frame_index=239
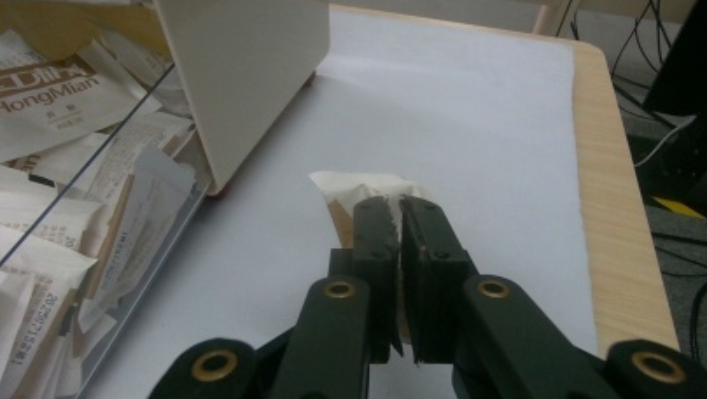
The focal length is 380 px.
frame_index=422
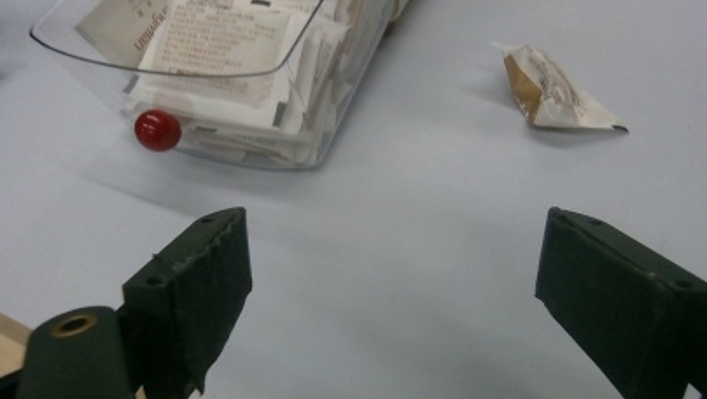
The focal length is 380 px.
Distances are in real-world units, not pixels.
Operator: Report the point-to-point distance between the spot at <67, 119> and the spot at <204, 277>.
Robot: 213 millimetres
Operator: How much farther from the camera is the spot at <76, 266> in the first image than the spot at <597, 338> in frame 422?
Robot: 47 millimetres
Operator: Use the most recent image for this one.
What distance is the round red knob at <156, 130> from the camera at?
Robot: 151 millimetres
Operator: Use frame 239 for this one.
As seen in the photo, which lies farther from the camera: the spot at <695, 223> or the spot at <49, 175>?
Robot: the spot at <695, 223>
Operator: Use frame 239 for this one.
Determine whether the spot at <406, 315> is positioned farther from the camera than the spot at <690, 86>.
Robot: no
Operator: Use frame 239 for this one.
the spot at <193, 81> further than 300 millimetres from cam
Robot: no
